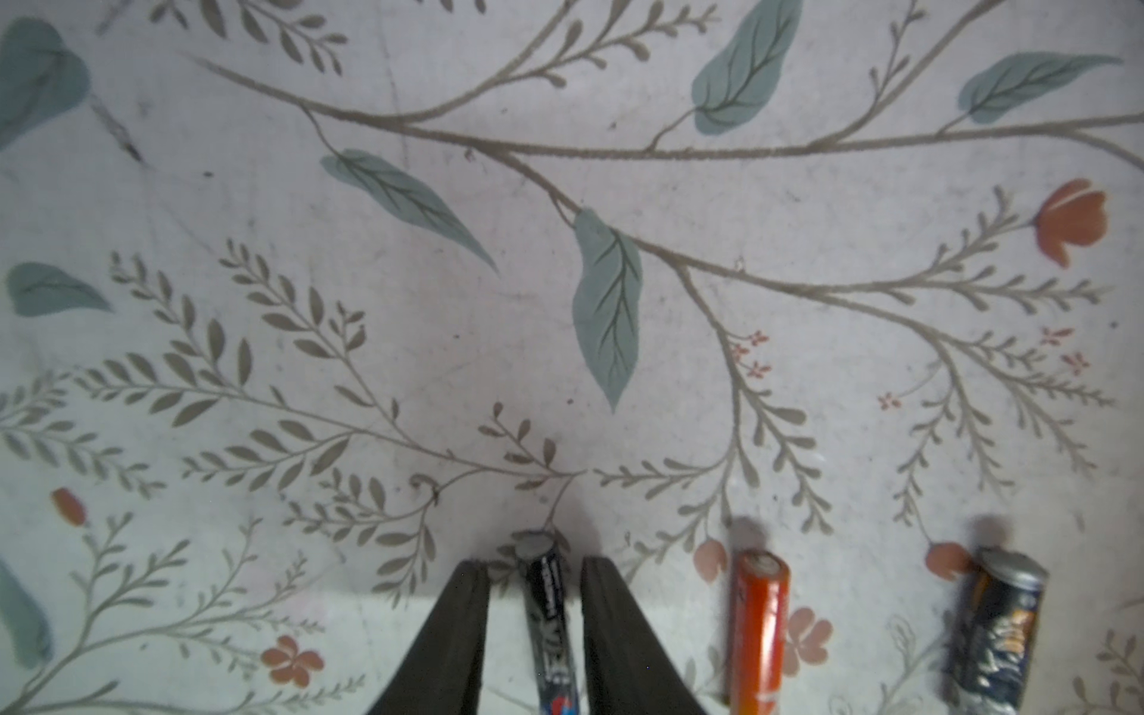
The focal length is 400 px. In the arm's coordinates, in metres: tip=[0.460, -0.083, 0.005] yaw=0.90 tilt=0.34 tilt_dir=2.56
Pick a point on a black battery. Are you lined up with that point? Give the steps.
Black battery: at (547, 612)
Going straight down, the gripper lands at: (545, 579)
Error right in the image ≈ 0.001 m
Error up in the image ≈ -0.003 m
Image right, in the arm's axes = (cos(yaw), sin(yaw)) = (cos(0.90), sin(0.90)) = (0.622, 0.783)
Image up, in the arm's axes = (-sin(yaw), cos(yaw)) = (-0.783, 0.622)
Move = error right × image right + error up × image up = 0.001 × (0.622, 0.783) + (-0.003) × (-0.783, 0.622) = (0.003, -0.001) m
Target = tip + move = (0.460, -0.083) + (0.003, -0.001) = (0.463, -0.084) m
Length of the move = √(0.003² + (-0.001)²) = 0.003 m
Lined up (within 0.02 m)? 0.003 < 0.02, so yes
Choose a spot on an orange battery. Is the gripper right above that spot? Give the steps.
Orange battery: at (758, 625)
Going straight down, the gripper lands at: (545, 579)
Error right in the image ≈ 0.049 m
Error up in the image ≈ -0.007 m
Image right, in the arm's axes = (cos(yaw), sin(yaw)) = (cos(0.90), sin(0.90)) = (0.622, 0.783)
Image up, in the arm's axes = (-sin(yaw), cos(yaw)) = (-0.783, 0.622)
Move = error right × image right + error up × image up = 0.049 × (0.622, 0.783) + (-0.007) × (-0.783, 0.622) = (0.036, 0.034) m
Target = tip + move = (0.460, -0.083) + (0.036, 0.034) = (0.496, -0.049) m
Length of the move = √(0.036² + 0.034²) = 0.050 m
Lined up (within 0.02 m)? 0.050 ≥ 0.02, so no
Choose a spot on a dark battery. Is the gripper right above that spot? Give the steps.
Dark battery: at (1000, 625)
Going straight down, the gripper lands at: (545, 579)
Error right in the image ≈ 0.104 m
Error up in the image ≈ -0.008 m
Image right, in the arm's axes = (cos(yaw), sin(yaw)) = (cos(0.90), sin(0.90)) = (0.622, 0.783)
Image up, in the arm's axes = (-sin(yaw), cos(yaw)) = (-0.783, 0.622)
Move = error right × image right + error up × image up = 0.104 × (0.622, 0.783) + (-0.008) × (-0.783, 0.622) = (0.071, 0.076) m
Target = tip + move = (0.460, -0.083) + (0.071, 0.076) = (0.531, -0.007) m
Length of the move = √(0.071² + 0.076²) = 0.104 m
Lined up (within 0.02 m)? 0.104 ≥ 0.02, so no
